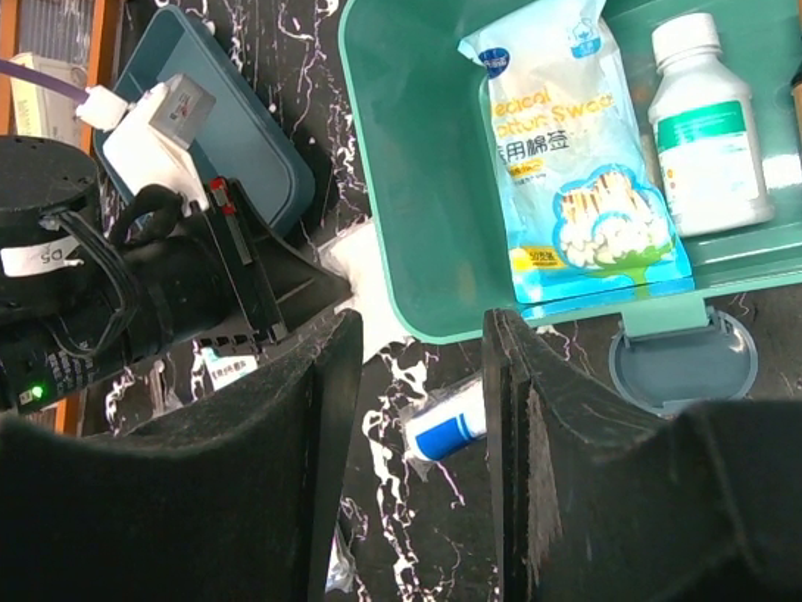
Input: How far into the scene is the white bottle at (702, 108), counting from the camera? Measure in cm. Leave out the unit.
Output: 25.4
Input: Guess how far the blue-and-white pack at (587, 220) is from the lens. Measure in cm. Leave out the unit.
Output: 28.5
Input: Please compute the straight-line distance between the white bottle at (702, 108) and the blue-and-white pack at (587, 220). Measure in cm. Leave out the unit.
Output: 7.2
